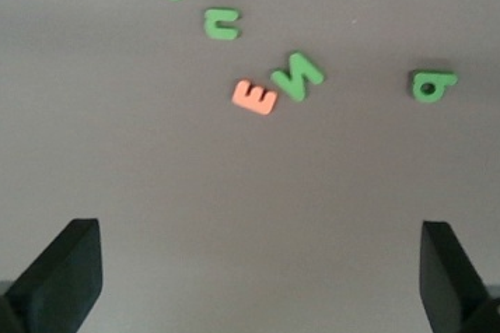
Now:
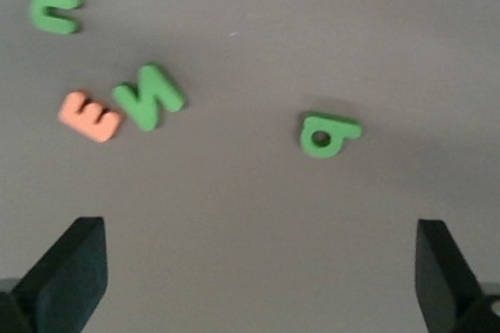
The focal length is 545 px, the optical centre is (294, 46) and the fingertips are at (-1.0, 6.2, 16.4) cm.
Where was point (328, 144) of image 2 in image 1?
[433, 91]
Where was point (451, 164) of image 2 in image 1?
out of view
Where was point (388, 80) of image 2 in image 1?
[472, 38]
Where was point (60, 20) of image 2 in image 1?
[227, 29]
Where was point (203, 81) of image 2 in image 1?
[336, 59]
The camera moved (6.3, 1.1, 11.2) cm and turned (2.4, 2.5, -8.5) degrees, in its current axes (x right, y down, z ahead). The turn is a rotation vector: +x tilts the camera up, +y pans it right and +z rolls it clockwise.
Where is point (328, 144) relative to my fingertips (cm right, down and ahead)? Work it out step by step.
Same point in image 1: (433, 91)
Lens distortion: small
Corrected for the turn = (433, 91) rotated by (-2.4, -2.5, 8.5) degrees = (399, 132)
Disparity in x = 399 − 328 = 71 px
Pixels from centre = 399 − 294 = 105 px
Depth = (focal length × move right − pixels from centre × move ahead) / disparity = (545 × 6.3 − 105 × 11.2) / 71 = (3433.5 − 1176) / 71 = 2257.5 / 71 = 31.8 cm
Right of the camera = (x − centre x) × depth / focal length = (328 − 294) × 31.8 / 545 = 2.0 cm
Down from the camera = (y − centre y) × depth / focal length = (144 − 46) × 31.8 / 545 = 5.7 cm
Offset = (right, down, depth) − fingertips = (2.0, 5.7, 31.8) − (-1.0, 6.2, 16.4) = (3.0, -0.5, 15.4) cm
If I closed now, would that point be between the fingertips? no
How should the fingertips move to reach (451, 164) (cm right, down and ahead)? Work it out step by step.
Same point in image 1: out of view, so can't triangulate
Depth by eye ≈ 31.8 cm
Right of the camera = (x − centre x) × depth / focal length = (451 − 294) × 31.8 / 545 = 9.2 cm
Down from the camera = (y − centre y) × depth / focal length = (164 − 46) × 31.8 / 545 = 6.9 cm
Offset = (right, down, depth) − fingertips = (9.2, 6.9, 31.8) − (-1.0, 6.2, 16.4) = (10.2, 0.7, 15.4) cm
If I closed now, would that point be between the fingertips? no
